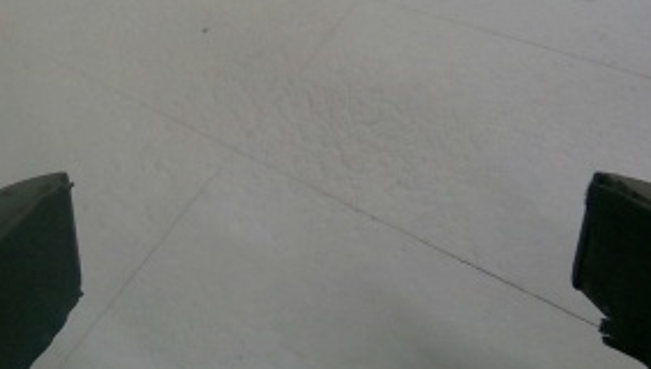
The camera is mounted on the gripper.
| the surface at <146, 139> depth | 18.7cm |
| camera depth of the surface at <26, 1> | 23.7cm |
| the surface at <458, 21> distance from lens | 20.8cm |
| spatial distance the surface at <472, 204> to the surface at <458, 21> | 8.5cm |
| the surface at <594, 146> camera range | 17.4cm |
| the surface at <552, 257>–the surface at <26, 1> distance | 26.0cm |
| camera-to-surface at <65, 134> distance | 19.0cm |
